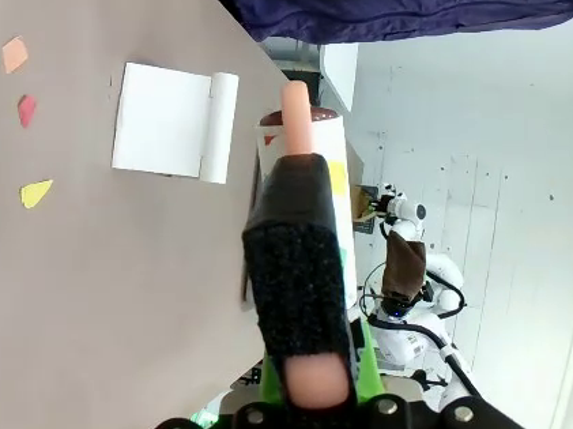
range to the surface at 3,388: 32 centimeters.
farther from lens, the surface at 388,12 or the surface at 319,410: The surface at 388,12.
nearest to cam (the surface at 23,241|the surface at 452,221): The surface at 23,241.
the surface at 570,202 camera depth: 359 centimeters.
